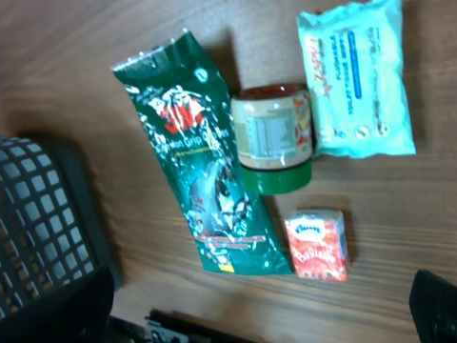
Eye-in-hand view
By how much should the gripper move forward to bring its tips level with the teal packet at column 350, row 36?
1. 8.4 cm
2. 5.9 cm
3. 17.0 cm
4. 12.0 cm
3
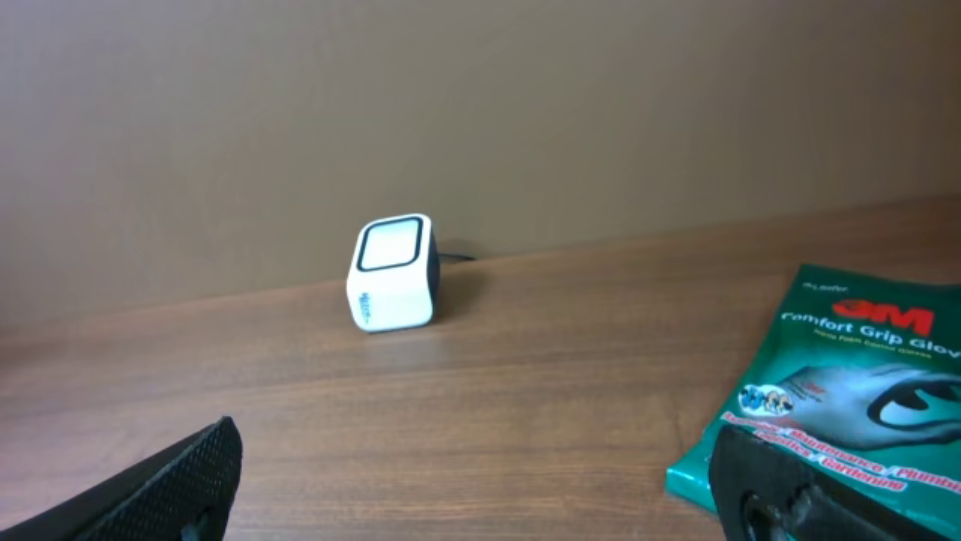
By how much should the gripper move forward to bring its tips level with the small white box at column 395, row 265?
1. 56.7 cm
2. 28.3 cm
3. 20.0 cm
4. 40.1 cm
4
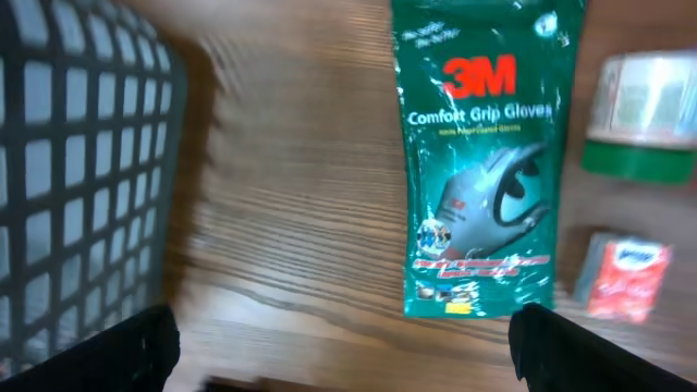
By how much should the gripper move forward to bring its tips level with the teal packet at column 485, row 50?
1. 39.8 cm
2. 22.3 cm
2
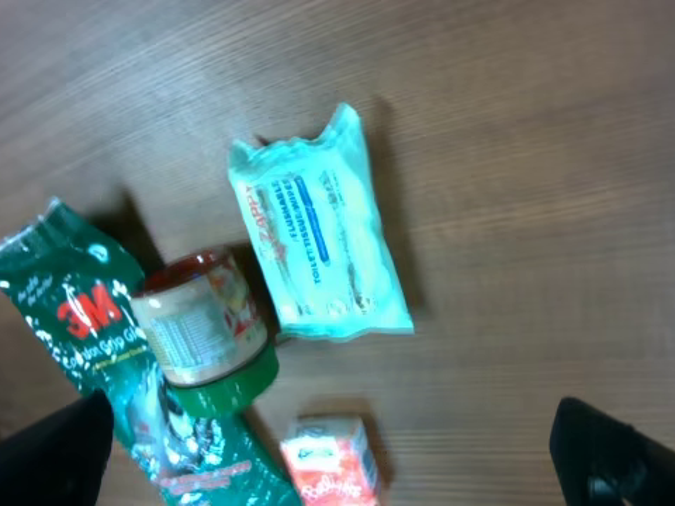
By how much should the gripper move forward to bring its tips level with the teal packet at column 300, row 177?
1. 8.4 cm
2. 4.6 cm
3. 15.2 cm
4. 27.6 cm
3
